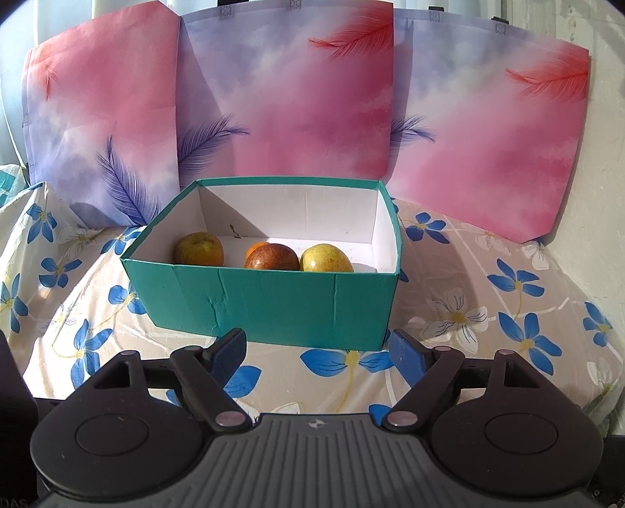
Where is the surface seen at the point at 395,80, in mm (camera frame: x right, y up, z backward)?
(146, 337, -446)

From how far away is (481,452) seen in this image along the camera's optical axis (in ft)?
0.14

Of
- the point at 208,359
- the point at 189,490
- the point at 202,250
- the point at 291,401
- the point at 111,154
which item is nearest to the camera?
the point at 189,490

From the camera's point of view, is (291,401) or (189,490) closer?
(189,490)

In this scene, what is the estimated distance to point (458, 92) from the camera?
1.339 ft

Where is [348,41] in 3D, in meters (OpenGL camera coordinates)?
(0.055, 0.377, -0.386)

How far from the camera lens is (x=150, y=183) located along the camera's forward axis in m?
0.48

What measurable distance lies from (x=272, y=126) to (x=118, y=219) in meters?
0.37

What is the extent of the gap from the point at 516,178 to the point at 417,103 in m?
0.23

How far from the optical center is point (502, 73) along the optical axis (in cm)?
33.8

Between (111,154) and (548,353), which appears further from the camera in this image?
(111,154)

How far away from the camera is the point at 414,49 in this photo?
0.41 meters

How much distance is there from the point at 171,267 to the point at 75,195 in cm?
45.2

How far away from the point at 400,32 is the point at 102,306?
0.68 m

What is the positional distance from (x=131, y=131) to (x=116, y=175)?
0.10m

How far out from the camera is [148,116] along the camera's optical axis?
41.3 cm

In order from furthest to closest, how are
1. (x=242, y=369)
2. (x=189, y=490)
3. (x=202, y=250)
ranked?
(x=202, y=250), (x=242, y=369), (x=189, y=490)

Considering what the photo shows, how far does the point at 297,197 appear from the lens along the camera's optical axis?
1.373 feet

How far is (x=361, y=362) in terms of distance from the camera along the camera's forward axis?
291 millimetres

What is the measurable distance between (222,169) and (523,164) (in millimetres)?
558

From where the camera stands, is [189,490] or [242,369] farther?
[242,369]

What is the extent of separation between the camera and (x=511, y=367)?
73mm

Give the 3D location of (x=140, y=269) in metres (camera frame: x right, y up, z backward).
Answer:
(-0.179, -0.005, -0.259)
